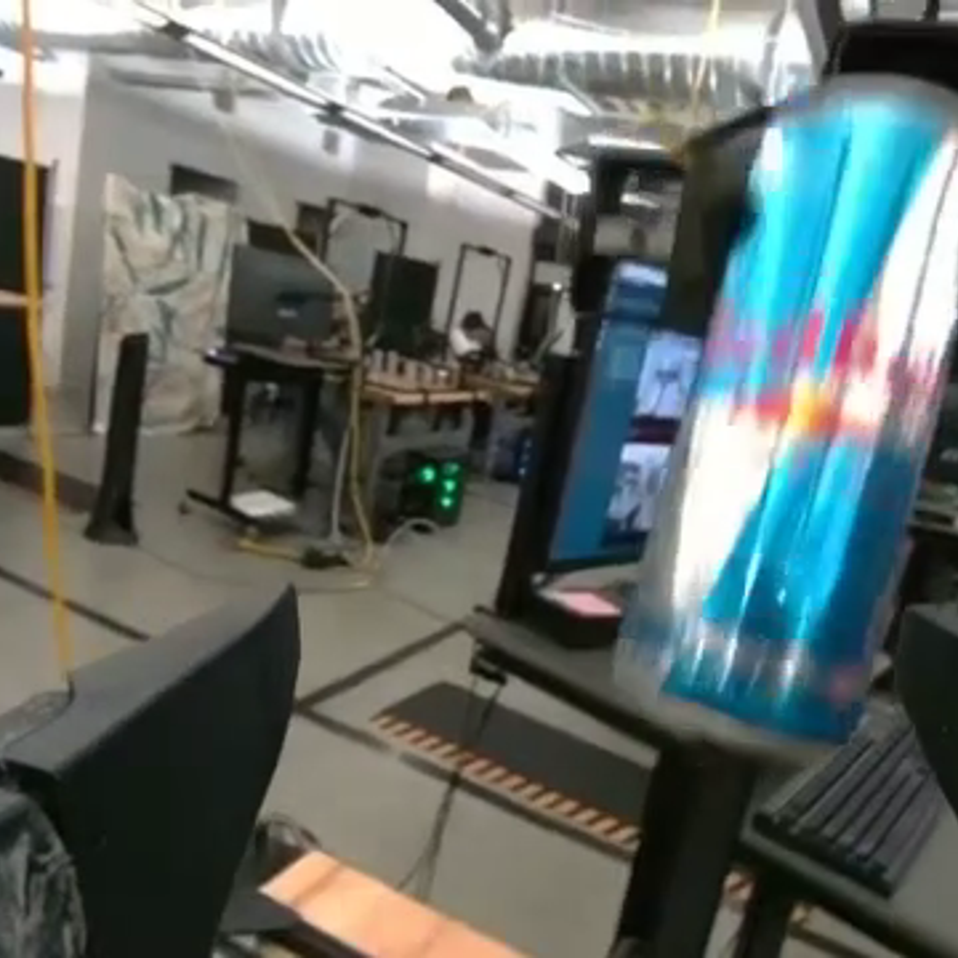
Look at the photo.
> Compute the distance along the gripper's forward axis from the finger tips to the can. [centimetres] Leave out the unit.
10.7
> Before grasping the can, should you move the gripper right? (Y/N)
Y.
